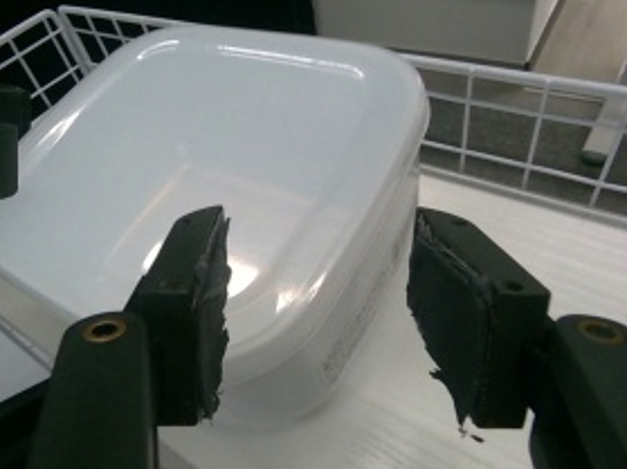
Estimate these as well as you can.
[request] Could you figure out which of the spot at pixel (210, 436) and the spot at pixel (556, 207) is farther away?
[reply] spot at pixel (556, 207)
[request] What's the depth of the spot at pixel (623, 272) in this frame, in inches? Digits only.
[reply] 7
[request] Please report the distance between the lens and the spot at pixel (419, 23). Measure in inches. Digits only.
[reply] 65
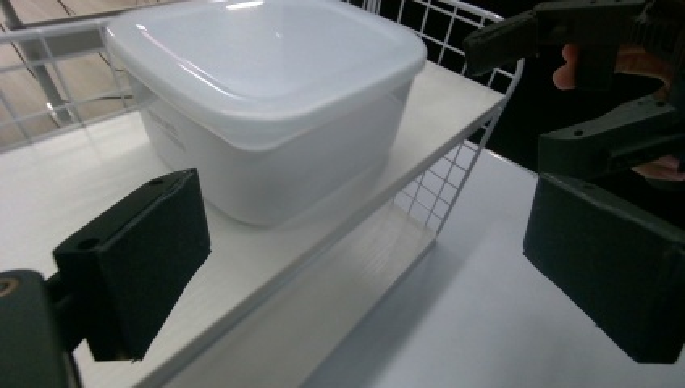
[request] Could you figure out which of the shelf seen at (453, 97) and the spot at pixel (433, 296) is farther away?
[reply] spot at pixel (433, 296)
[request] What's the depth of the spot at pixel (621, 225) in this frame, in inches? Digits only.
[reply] 3
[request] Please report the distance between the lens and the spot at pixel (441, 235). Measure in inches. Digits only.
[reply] 17
